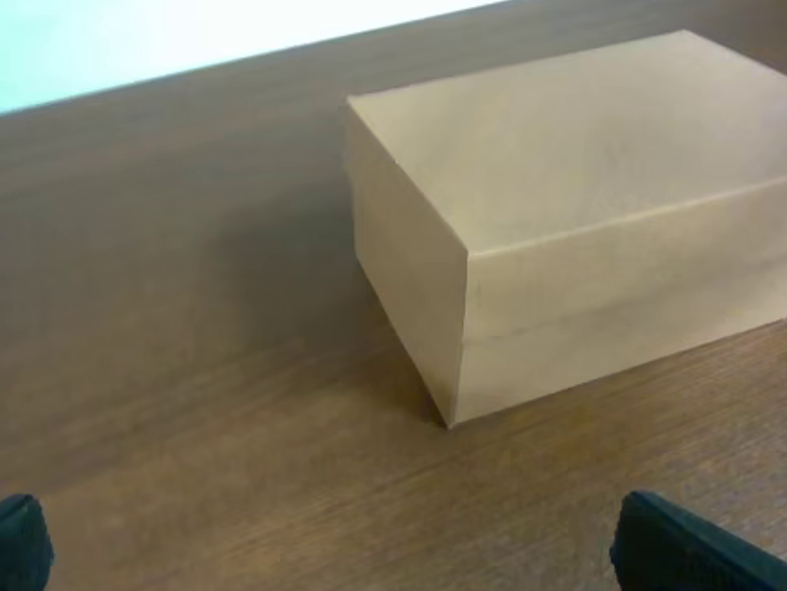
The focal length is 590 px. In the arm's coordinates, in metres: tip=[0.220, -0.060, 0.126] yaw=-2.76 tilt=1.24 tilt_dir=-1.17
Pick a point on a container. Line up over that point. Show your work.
Container: at (608, 205)
Where the gripper would land: below the image
Offset right in the image: about 0.093 m
Offset up in the image: about 0.131 m
Image right, in the arm's axes = (cos(yaw), sin(yaw)) = (cos(-2.76), sin(-2.76)) = (-0.928, -0.372)
Image up, in the arm's axes = (-sin(yaw), cos(yaw)) = (0.372, -0.928)
Move = offset right * image right + offset up * image up = 0.093 * (-0.928, -0.372) + 0.131 * (0.372, -0.928) = (-0.038, -0.156) m
New position = tip + move = (0.220, -0.060) + (-0.038, -0.156) = (0.182, -0.216) m
Distance to move = sqrt((-0.038)^2 + (-0.156)^2) = 0.161 m
Lined up before moving (within 0.02 m)? 0.161 >= 0.02, so no
